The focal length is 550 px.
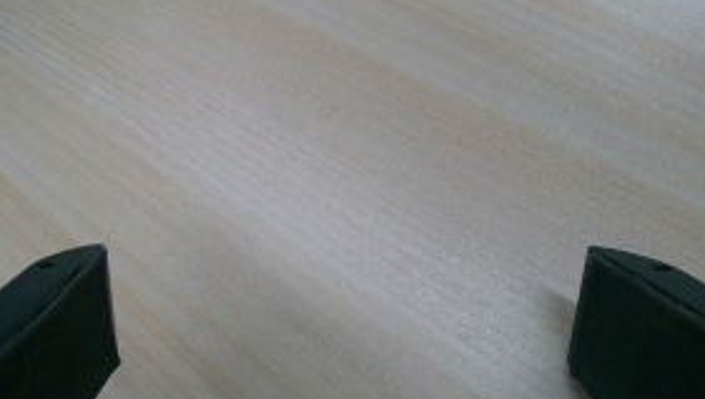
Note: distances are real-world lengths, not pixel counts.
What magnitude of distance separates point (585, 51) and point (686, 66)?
0.068ft

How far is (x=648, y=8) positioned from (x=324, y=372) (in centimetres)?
11.3

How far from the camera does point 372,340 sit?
0.360 ft

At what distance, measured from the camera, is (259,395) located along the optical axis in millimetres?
107

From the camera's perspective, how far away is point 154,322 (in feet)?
0.38

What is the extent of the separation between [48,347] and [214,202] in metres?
0.06

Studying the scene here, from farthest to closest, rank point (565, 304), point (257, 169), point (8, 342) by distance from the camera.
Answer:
1. point (257, 169)
2. point (565, 304)
3. point (8, 342)

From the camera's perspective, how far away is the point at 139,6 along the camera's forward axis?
16.0cm

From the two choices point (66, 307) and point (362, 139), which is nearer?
point (66, 307)

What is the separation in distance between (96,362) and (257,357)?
36 mm

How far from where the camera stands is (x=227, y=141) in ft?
0.44

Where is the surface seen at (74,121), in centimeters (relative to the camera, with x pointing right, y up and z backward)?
(-7.6, 2.1, -14.3)

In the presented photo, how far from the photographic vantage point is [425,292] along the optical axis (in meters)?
0.11

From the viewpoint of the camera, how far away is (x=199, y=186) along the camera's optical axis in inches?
5.11

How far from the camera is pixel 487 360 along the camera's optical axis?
106 millimetres

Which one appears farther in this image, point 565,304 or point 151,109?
point 151,109

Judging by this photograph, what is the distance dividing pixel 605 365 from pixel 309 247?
61 mm

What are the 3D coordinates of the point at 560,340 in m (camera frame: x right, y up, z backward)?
(0.039, -0.027, -0.107)

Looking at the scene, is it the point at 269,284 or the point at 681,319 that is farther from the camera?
the point at 269,284

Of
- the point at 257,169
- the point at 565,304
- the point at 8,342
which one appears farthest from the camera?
the point at 257,169

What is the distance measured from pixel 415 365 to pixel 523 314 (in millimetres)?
23

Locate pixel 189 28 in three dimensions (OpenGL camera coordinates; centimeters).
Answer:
(-4.7, 4.8, -15.4)

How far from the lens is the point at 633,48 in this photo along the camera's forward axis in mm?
135
